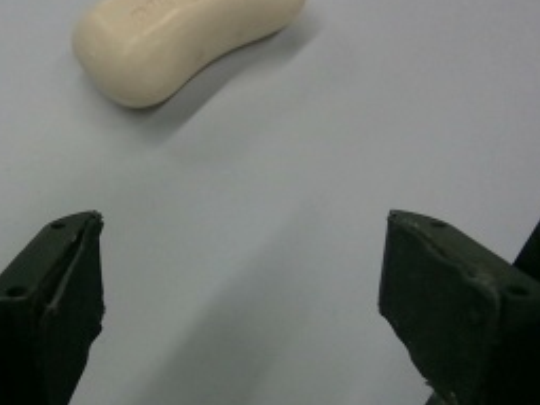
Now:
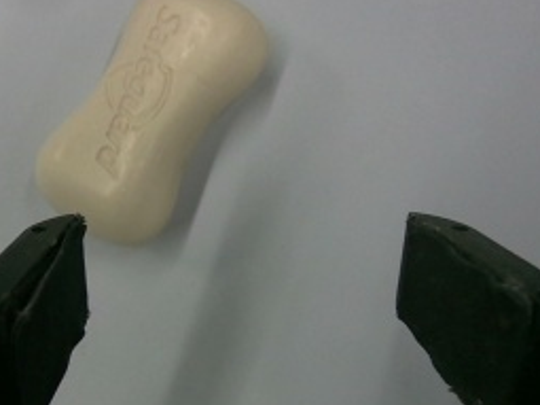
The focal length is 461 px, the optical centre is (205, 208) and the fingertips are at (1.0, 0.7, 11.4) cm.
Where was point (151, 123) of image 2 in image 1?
[187, 7]
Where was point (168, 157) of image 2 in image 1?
[189, 39]
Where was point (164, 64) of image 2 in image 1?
out of view
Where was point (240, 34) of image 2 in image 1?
out of view
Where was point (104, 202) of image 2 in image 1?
[121, 50]
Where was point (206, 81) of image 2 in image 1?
out of view
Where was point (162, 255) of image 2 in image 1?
[148, 137]
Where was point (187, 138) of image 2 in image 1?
[211, 34]
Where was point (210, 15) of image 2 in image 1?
out of view
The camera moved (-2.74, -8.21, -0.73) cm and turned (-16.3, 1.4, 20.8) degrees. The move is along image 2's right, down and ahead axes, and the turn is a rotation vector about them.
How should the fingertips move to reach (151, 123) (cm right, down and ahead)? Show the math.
Same point in image 1: (187, 7)
Lens distortion: small
Without the rotation = (187, 7) rotated by (16.3, -1.4, -20.8) degrees = (61, -147)
Parallax in y = -147 − 123 = -270 px
Pixels from centre = -147 − 208 = -355 px
Depth = (focal length × move down − pixels from centre × move ahead) / parallax = (461 × (-8.21) − (-355) × (-0.73)) / (-270) = (-3784.81 − 259.15) / (-270) = -4043.96 / (-270) = 15.0 cm
Right of the camera = (x − centre x) × depth / focal length = (151 − 205) × 15.0 / 461 = -1.8 cm
Down from the camera = (y − centre y) × depth / focal length = (123 − 208) × 15.0 / 461 = -2.8 cm
From the fingertips = (right, down, depth) − fingertips = (-1.8, -2.8, 15.0) − (1.0, 0.7, 11.4) = (-2.8, -3.5, 3.6) cm
Between the fingers? no
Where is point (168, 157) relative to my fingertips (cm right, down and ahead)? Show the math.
Same point in image 1: (189, 39)
Lens distortion: small
Without the rotation = (189, 39) rotated by (16.3, -1.4, -20.8) degrees = (79, -107)
Parallax in y = -107 − 157 = -264 px
Pixels from centre = -107 − 208 = -315 px
Depth = (focal length × move down − pixels from centre × move ahead) / parallax = (461 × (-8.21) − (-315) × (-0.73)) / (-264) = (-3784.81 − 229.95) / (-264) = -4014.76 / (-264) = 15.2 cm
Right of the camera = (x − centre x) × depth / focal length = (168 − 205) × 15.2 / 461 = -1.2 cm
Down from the camera = (y − centre y) × depth / focal length = (157 − 208) × 15.2 / 461 = -1.7 cm
From the fingertips = (right, down, depth) − fingertips = (-1.2, -1.7, 15.2) − (1.0, 0.7, 11.4) = (-2.2, -2.4, 3.8) cm
Between the fingers? no
